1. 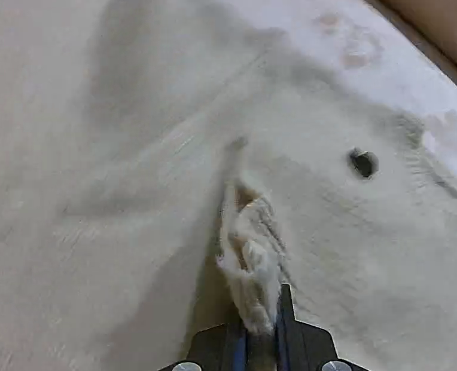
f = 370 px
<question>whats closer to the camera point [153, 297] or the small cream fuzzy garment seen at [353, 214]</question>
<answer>Point [153, 297]</answer>
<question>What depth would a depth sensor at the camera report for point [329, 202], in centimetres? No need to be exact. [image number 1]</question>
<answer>Approximately 18 cm</answer>
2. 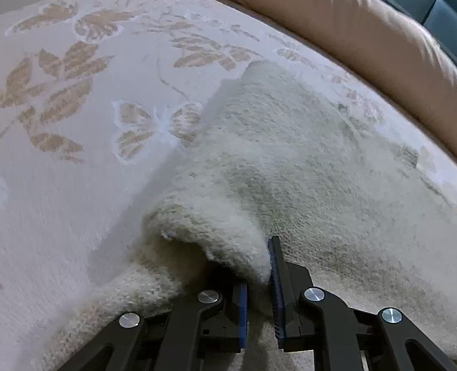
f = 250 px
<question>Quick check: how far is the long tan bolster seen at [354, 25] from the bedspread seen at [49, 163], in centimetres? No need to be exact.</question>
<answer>Approximately 55 cm</answer>
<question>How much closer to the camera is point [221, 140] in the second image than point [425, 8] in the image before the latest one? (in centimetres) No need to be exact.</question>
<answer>27 cm</answer>
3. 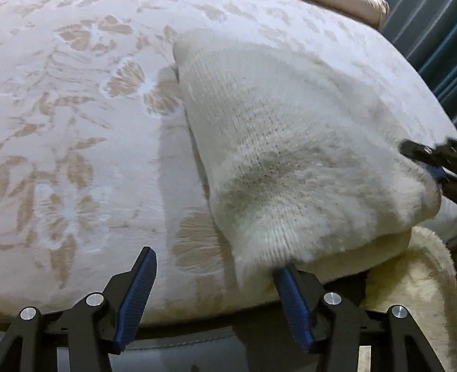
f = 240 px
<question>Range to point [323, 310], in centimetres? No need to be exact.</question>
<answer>Approximately 7 cm</answer>
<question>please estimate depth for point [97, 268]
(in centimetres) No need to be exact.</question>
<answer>Approximately 15 cm</answer>
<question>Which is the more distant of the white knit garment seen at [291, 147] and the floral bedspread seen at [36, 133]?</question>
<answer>The floral bedspread</answer>
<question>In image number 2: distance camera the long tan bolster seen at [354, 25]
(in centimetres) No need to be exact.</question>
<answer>Approximately 39 cm</answer>
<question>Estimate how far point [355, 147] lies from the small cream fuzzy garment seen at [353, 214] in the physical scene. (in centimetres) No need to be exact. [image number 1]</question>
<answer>Approximately 5 cm</answer>
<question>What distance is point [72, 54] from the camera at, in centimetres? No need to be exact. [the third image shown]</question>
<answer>Approximately 24 cm</answer>
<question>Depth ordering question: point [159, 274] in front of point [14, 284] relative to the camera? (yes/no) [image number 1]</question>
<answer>No</answer>
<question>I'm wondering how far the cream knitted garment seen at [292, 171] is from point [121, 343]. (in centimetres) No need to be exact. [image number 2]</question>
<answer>Approximately 11 cm</answer>
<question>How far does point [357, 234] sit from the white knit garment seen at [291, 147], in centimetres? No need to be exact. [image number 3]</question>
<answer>Approximately 6 cm</answer>
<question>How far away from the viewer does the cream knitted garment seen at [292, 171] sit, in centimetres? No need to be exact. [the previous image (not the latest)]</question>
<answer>Approximately 13 cm</answer>
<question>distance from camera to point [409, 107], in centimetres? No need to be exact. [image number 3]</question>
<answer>Approximately 47 cm</answer>
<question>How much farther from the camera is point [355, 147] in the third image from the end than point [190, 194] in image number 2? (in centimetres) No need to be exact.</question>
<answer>13 cm</answer>
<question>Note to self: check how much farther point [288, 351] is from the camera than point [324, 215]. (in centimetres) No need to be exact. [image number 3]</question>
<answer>Approximately 5 cm</answer>
